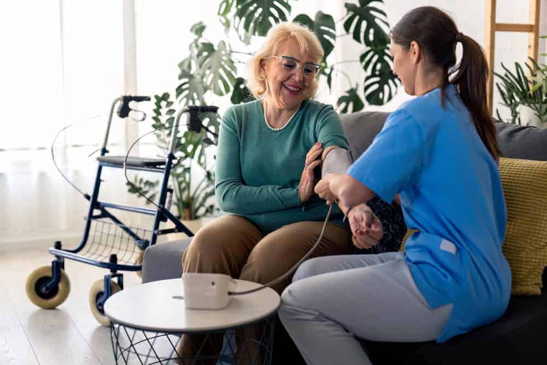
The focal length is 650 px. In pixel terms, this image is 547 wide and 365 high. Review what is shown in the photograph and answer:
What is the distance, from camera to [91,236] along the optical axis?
4.40 m

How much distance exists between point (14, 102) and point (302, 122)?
254cm

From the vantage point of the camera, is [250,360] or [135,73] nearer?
[250,360]

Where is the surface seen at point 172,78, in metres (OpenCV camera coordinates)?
(-0.69, -0.70, 4.39)

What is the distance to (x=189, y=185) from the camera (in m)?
4.11

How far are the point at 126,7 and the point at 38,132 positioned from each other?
38.8 inches

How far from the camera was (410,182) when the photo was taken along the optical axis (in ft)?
4.77

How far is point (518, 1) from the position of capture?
3.82 m

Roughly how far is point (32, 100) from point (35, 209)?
2.27 ft

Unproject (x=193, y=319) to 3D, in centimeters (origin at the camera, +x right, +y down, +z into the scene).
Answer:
(-17, 28, 134)

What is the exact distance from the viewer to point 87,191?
4277mm

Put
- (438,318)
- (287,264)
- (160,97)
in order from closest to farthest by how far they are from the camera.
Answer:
1. (438,318)
2. (287,264)
3. (160,97)

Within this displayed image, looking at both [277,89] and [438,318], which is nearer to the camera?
[438,318]

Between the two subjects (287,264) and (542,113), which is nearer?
(287,264)

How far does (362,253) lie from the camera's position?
83.2 inches

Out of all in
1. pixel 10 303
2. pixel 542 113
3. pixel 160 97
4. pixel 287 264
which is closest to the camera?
pixel 287 264

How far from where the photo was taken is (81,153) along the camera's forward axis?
426cm

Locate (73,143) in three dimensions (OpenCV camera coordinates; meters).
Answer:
(-1.31, -0.26, 4.23)

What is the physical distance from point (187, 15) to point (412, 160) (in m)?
3.26

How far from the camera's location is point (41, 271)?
298cm

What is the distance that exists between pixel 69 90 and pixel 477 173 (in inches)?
130

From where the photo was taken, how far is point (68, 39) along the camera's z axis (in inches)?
163

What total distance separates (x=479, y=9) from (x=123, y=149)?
8.12 ft
